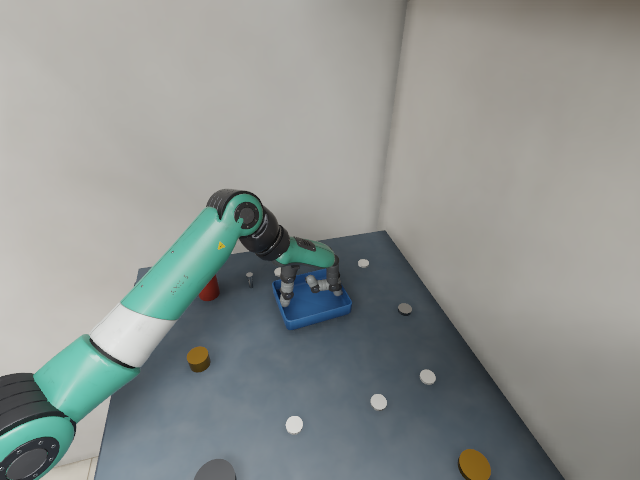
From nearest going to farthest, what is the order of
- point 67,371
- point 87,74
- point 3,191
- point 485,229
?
point 67,371, point 485,229, point 87,74, point 3,191

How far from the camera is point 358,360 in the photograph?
63.7cm

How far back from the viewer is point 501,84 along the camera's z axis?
0.494 m

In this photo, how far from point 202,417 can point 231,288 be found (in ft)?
0.932

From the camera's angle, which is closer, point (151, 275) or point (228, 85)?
point (151, 275)

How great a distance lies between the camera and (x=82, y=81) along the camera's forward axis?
0.628m

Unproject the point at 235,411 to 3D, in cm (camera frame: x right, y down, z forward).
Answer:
(-13.5, 27.4, 56.0)

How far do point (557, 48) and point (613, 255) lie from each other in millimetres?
244

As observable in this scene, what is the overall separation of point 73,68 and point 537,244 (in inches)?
31.45

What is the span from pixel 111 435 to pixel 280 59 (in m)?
0.710

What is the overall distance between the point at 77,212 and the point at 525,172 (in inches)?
33.69

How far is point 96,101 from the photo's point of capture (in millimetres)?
651

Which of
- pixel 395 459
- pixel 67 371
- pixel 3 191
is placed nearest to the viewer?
pixel 67 371

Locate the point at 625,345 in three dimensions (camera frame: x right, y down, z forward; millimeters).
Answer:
(333, 115, 382)

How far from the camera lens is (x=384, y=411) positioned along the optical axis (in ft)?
1.847

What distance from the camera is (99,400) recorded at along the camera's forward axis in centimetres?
42.9

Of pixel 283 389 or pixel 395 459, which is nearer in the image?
pixel 395 459

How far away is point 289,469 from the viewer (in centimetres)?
49.5

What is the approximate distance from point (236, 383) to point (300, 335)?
5.71 inches

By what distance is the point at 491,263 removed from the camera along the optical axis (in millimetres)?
570

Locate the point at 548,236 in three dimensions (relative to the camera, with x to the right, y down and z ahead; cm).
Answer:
(29.7, -0.5, 45.7)

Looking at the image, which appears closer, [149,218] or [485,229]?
[485,229]

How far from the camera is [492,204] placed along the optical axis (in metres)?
0.547
